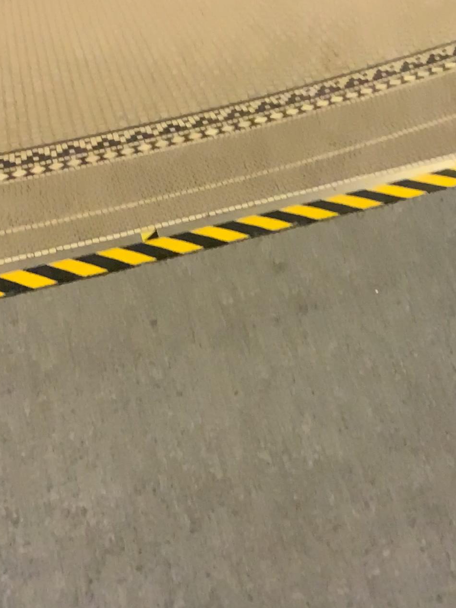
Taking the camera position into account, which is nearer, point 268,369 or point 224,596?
point 224,596

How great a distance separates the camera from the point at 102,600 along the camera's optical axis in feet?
4.68

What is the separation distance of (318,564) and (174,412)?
506 millimetres

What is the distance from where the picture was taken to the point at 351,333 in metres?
1.90

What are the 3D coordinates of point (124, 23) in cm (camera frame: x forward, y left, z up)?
(372, 50, 136)

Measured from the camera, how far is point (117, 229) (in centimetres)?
237

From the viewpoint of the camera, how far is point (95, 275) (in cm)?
218

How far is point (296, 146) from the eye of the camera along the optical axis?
8.69 feet

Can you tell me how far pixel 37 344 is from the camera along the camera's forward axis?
6.53 ft

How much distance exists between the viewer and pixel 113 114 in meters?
2.97

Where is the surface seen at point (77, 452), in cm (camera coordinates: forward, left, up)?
(171, 33, -33)

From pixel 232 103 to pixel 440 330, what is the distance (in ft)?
4.77

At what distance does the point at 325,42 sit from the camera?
3.34 m

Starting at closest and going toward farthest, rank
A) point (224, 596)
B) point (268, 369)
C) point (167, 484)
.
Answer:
1. point (224, 596)
2. point (167, 484)
3. point (268, 369)

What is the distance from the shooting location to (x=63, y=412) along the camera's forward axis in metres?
1.80

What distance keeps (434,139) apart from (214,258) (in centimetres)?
95

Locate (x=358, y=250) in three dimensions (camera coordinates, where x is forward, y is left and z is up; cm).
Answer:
(215, -37, 15)

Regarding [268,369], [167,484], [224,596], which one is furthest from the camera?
[268,369]

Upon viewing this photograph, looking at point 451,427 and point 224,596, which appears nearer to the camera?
point 224,596

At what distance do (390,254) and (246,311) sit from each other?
452 millimetres

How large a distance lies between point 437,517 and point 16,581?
823 mm

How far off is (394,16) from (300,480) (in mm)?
2647
